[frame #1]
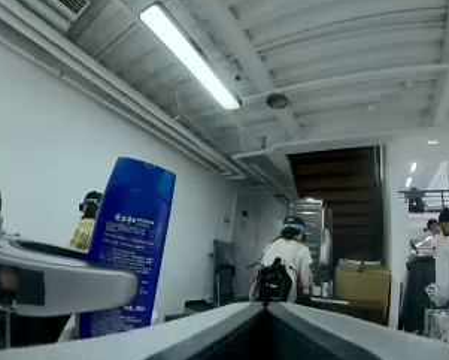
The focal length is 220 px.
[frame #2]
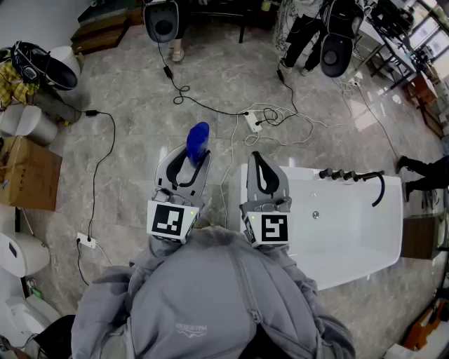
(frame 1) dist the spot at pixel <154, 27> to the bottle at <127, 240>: 182 centimetres.
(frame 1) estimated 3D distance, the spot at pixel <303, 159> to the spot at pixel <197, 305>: 273 centimetres.
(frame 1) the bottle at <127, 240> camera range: 16 centimetres.
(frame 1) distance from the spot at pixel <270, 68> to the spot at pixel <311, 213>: 173 centimetres.
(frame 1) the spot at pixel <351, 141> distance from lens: 242 centimetres.
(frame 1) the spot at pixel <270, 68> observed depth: 203 centimetres.
